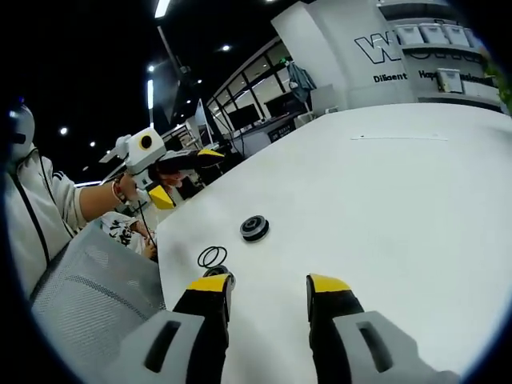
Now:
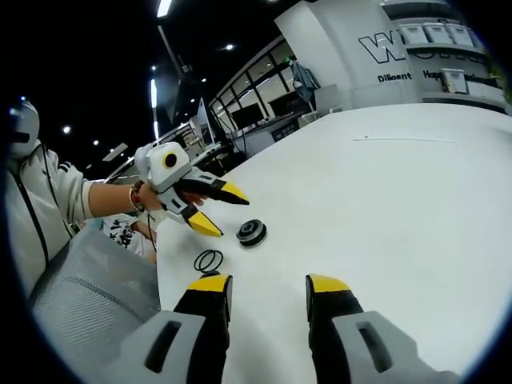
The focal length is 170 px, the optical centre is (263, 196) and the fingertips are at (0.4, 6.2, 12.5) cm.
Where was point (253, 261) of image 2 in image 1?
[255, 258]
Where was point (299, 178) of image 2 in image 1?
[298, 176]
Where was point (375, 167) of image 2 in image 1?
[372, 165]
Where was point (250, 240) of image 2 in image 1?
[253, 235]
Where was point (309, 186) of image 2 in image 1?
[308, 184]
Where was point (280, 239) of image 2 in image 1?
[281, 237]
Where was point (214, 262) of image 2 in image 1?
[218, 258]
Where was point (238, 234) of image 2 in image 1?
[241, 228]
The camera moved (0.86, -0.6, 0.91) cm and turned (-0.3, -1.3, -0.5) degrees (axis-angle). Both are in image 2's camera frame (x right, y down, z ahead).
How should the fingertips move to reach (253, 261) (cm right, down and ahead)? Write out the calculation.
Same point in image 1: (255, 258)
Lens distortion: small
With the camera's turn undone = (255, 258) rotated by (0.3, 1.3, 0.5) degrees = (258, 257)
Shift in x = 258 - 253 = 5 px, too small to triangulate
Estimated depth: about 20.6 cm
Right of the camera: about -1.4 cm
Down from the camera: about 8.3 cm
Offset = (right, down, depth) - fingertips = (-1.4, 8.3, 20.6) - (0.4, 6.2, 12.5) = (-1.8, 2.1, 8.1) cm
Would closing now pinch that exact spot? no
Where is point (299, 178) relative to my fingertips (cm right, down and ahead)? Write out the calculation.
Same point in image 1: (298, 176)
Lens distortion: small
With the camera's turn undone = (298, 176) rotated by (0.3, 1.3, 0.5) degrees = (302, 175)
Shift in x = 302 - 299 = 3 px, too small to triangulate
Estimated depth: about 35.5 cm
Right of the camera: about 7.6 cm
Down from the camera: about -4.0 cm
Offset = (right, down, depth) - fingertips = (7.6, -4.0, 35.5) - (0.4, 6.2, 12.5) = (7.2, -10.2, 23.0) cm
Would closing now pinch that exact spot? no
